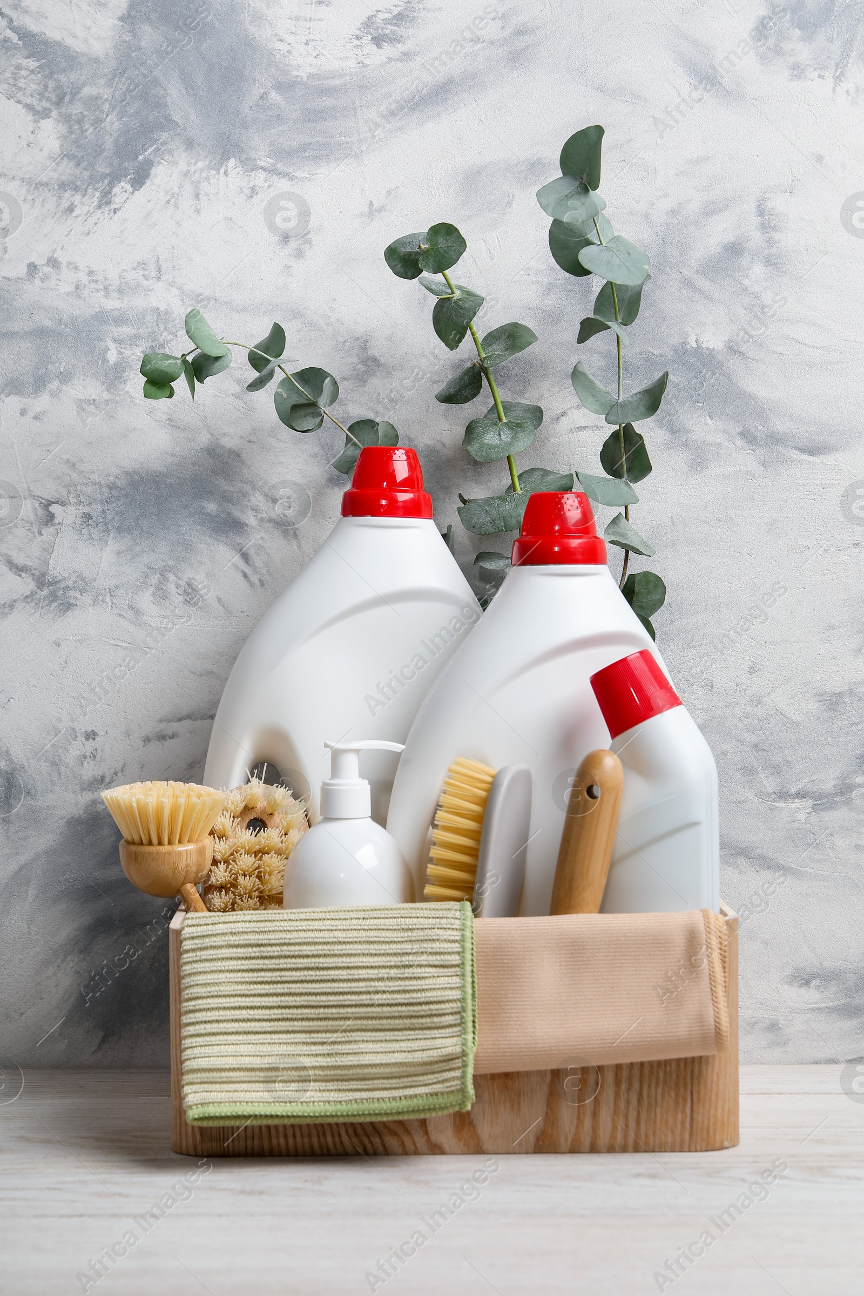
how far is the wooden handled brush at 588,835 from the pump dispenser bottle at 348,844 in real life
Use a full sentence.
Between the pump dispenser bottle at 348,844 and the wooden handled brush at 588,835, the distance is 0.12 metres.
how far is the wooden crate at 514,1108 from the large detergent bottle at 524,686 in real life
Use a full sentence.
Between the large detergent bottle at 524,686 and the wooden crate at 514,1108, the distance is 0.22 metres.
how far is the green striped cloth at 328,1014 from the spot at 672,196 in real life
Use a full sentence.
Between the spot at 672,196 and the green striped cloth at 328,1014, the distance is 0.57 metres.
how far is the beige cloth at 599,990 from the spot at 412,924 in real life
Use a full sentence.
Between the spot at 412,924 and the beige cloth at 599,990, the distance is 0.10 metres.
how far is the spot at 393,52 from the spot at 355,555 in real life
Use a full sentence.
Between the spot at 355,555 and the spot at 393,52, the distance is 0.35 metres.
